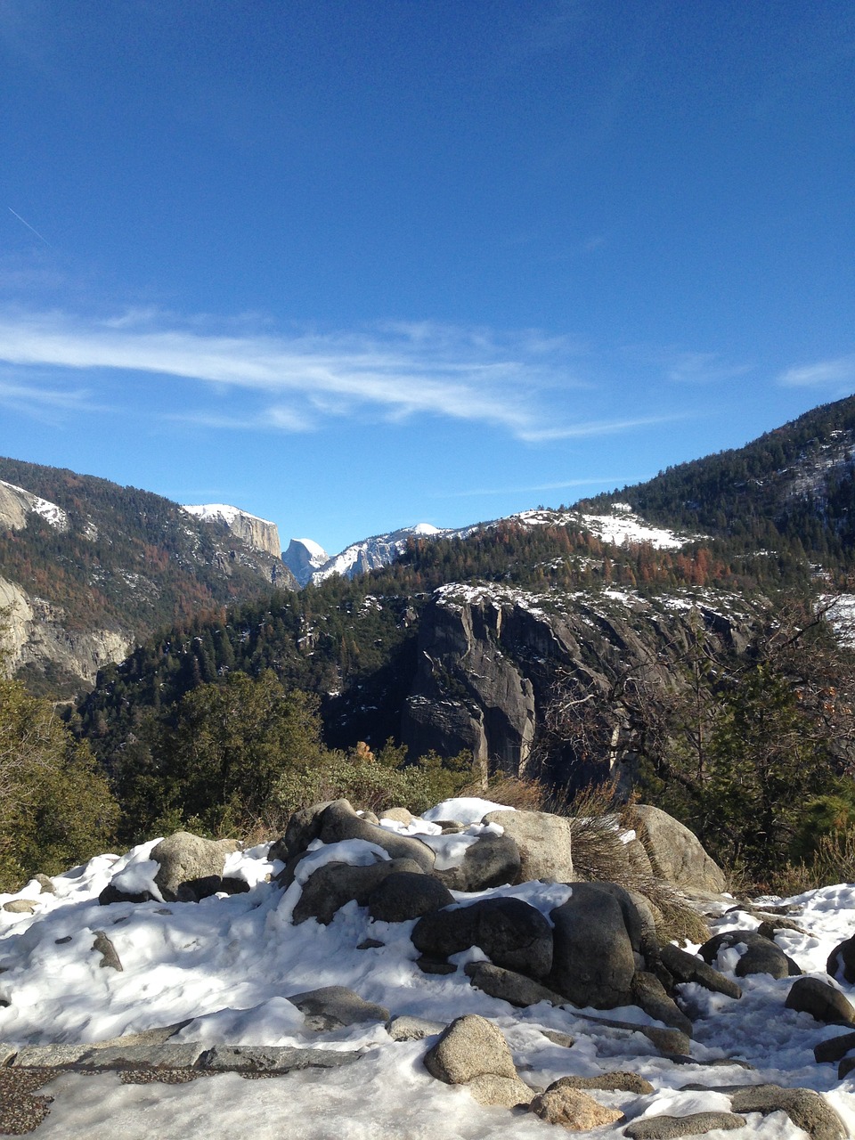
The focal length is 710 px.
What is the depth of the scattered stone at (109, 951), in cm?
660.9
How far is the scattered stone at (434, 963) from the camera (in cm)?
591.8
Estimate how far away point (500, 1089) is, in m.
3.896
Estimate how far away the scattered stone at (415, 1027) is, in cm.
475.0
